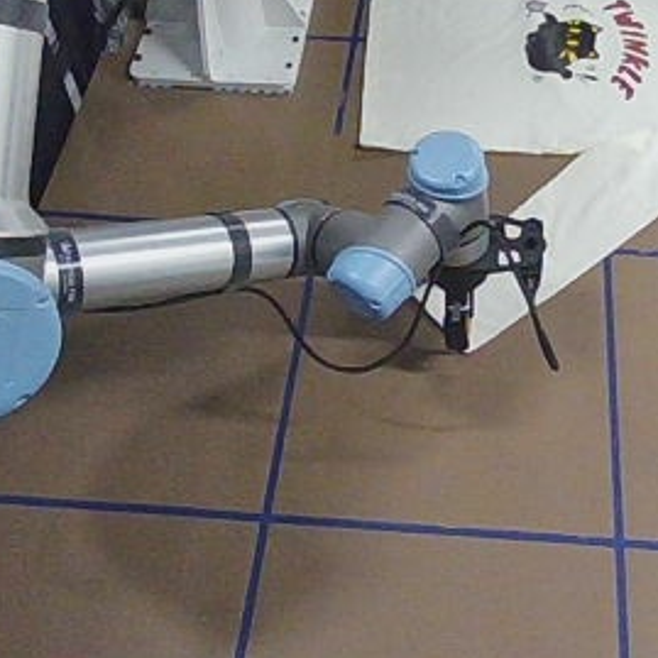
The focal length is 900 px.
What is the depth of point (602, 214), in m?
1.270
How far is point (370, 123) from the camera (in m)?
1.366
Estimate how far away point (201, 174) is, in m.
1.311
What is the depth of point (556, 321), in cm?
117.2
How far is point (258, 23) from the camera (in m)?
1.447
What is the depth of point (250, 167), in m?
1.313
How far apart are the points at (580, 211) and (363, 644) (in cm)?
63.7
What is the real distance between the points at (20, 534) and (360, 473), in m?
0.384
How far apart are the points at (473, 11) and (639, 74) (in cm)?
30.4
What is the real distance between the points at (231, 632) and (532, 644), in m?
0.316
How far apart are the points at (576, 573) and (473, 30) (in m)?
0.885
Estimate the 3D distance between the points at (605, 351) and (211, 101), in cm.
71.5
